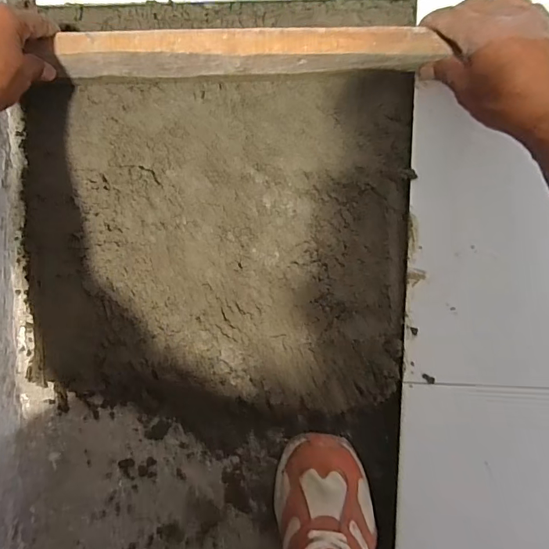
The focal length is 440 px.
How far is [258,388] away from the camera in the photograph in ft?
1.61

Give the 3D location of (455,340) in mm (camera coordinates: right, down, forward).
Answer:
(284, 104, 748)

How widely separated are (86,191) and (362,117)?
1.007 ft

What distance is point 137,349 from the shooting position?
18.86 inches

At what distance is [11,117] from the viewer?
45.0 centimetres

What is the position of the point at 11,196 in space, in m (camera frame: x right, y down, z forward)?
(-0.302, -0.089, 0.460)

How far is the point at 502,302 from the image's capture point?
68.4 cm

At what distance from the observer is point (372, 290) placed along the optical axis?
48.4 centimetres

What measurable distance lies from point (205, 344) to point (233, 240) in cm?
12.0

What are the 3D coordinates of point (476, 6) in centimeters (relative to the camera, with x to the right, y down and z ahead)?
(16.8, -22.8, 38.3)

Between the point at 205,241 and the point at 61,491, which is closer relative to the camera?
the point at 205,241

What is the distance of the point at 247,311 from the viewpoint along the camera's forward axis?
19.07 inches

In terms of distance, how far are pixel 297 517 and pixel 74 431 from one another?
279mm

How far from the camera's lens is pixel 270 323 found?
0.49 meters

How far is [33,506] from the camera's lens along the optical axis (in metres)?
0.53

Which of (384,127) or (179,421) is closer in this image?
(384,127)

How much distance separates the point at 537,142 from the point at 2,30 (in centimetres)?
41.7

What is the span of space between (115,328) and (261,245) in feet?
0.62

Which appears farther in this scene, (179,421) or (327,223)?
(179,421)

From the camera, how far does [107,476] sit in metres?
0.53

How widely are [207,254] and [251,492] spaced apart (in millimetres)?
299
